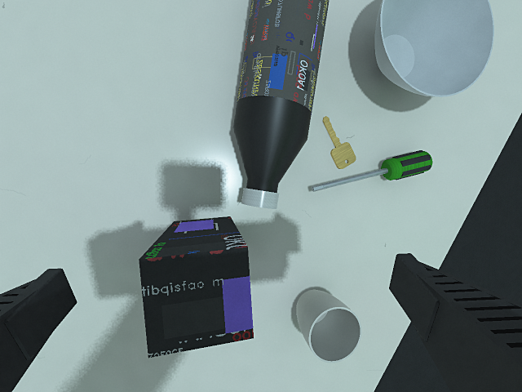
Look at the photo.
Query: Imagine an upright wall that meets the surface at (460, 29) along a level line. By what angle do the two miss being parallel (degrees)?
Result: 32°
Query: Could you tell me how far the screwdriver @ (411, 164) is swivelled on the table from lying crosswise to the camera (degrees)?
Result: 13°
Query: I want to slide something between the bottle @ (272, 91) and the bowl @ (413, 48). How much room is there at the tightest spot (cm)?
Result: 4.1 cm
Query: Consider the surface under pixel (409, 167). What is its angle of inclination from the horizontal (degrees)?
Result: 8°
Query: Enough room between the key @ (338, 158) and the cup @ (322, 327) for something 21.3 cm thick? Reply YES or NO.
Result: NO
